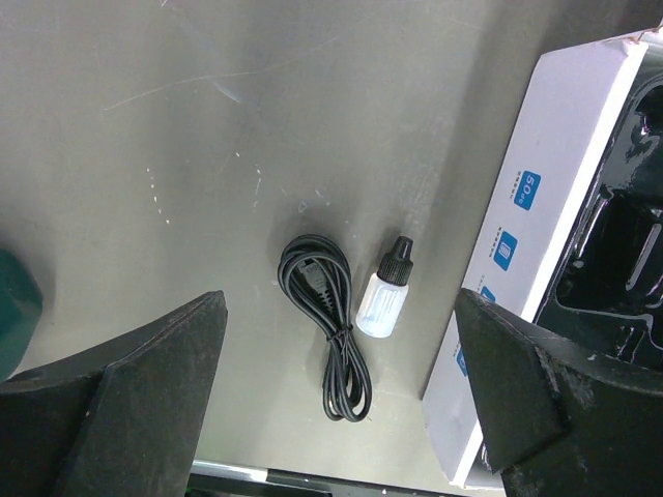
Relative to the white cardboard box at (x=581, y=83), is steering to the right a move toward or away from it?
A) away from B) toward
B

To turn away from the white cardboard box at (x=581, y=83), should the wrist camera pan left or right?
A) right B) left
B

